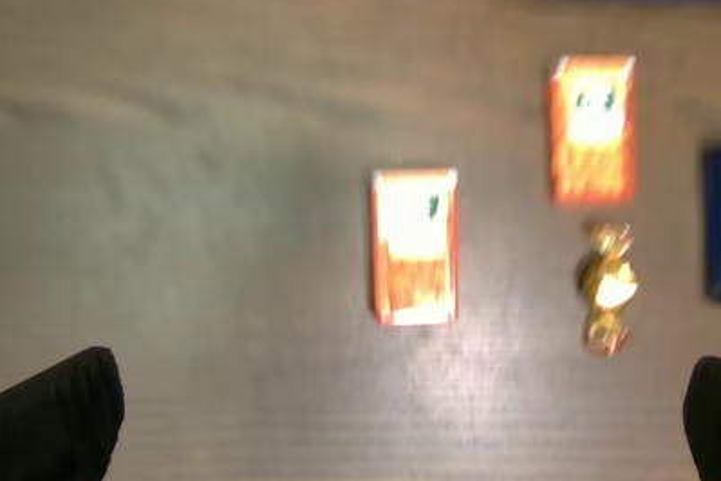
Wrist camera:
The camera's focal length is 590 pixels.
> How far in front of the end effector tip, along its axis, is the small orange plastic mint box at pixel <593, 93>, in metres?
That'd be 0.206m.
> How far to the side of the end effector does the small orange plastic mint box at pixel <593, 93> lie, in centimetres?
My estimate is 8.5cm right.
